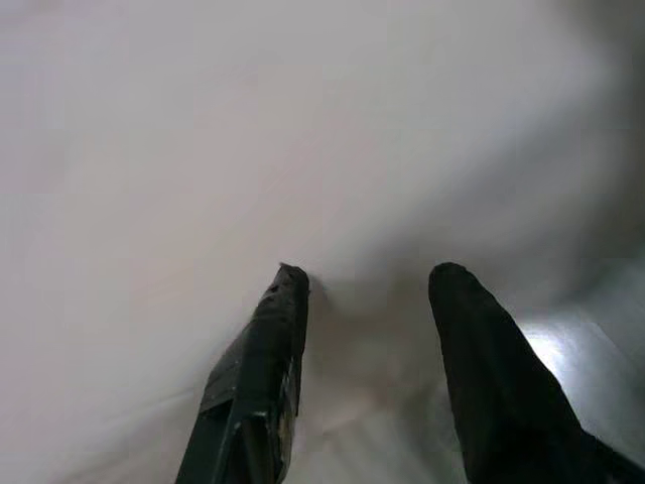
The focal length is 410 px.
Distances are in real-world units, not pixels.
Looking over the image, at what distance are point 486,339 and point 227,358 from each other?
0.047 metres

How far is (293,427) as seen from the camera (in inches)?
3.08

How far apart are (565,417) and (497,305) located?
0.025 meters

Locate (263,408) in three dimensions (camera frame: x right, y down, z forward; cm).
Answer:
(-1.0, 2.6, 6.3)

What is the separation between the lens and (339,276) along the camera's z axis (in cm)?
10.9

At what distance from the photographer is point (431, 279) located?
0.100 m

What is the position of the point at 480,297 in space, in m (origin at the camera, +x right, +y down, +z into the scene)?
(0.031, 0.011, 0.083)

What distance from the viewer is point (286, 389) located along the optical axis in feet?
0.226

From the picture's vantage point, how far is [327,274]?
109 millimetres

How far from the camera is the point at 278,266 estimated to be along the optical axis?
0.352ft

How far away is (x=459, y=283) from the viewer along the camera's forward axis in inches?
3.57

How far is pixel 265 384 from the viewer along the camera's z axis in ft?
0.216

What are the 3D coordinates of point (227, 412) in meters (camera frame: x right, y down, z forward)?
(-0.016, 0.027, 0.064)

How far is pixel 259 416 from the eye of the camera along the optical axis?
0.062 m
